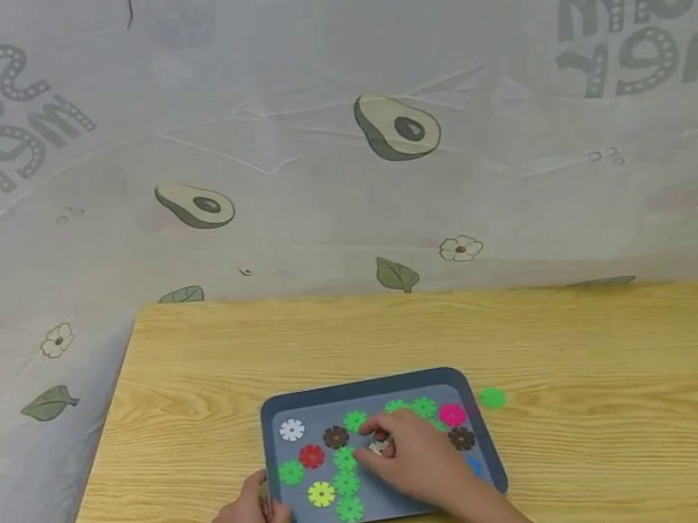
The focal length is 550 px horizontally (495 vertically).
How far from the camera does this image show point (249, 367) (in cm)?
77.5

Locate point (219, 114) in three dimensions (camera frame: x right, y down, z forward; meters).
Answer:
(-0.142, -0.176, 0.588)

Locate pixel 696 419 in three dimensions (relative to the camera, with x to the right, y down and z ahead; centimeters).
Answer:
(39.7, 20.4, 68.0)

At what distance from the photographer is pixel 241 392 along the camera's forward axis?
75.0 centimetres

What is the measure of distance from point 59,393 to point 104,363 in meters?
0.083

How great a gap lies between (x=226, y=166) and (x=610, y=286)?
553 millimetres

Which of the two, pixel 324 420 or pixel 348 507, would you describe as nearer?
pixel 348 507

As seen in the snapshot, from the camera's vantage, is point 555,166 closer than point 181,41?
No

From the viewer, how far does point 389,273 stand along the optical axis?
2.661 feet

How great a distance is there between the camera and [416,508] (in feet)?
2.023

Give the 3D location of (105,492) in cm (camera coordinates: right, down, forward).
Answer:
(-31.5, 33.3, 66.4)

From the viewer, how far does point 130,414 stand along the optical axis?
0.734 m

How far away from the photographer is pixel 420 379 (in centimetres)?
71.8

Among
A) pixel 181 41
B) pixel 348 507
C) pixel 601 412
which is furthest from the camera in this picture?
pixel 601 412

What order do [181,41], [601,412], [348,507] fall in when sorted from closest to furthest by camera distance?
[181,41], [348,507], [601,412]

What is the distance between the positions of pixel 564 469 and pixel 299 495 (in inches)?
12.06

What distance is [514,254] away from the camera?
2.483 ft

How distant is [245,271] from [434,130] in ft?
1.180

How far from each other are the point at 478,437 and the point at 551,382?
0.423 feet

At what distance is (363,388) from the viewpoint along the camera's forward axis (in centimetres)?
72.2

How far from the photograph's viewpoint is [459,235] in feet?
2.420

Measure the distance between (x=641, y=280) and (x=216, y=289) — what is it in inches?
23.82
